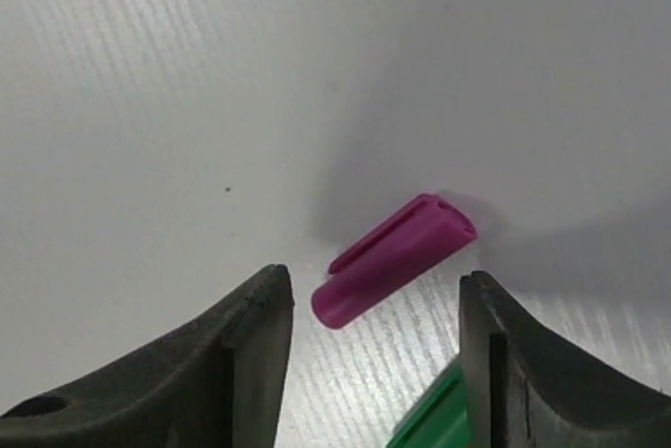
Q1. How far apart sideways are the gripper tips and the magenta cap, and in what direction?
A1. right 0.9 cm

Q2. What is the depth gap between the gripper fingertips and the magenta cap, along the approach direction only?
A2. 0.7 cm

